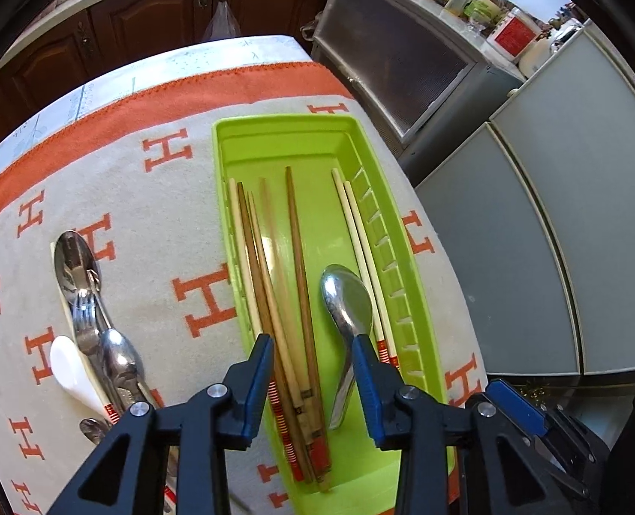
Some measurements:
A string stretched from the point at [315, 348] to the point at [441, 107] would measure 55.2 centimetres.
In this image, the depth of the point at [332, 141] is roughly 21.9 centimetres.
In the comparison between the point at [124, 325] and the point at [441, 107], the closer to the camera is the point at [124, 325].
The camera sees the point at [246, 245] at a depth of 18.6 centimetres.
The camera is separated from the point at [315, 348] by 17.9 centimetres.
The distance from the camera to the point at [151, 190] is 18.6 centimetres.
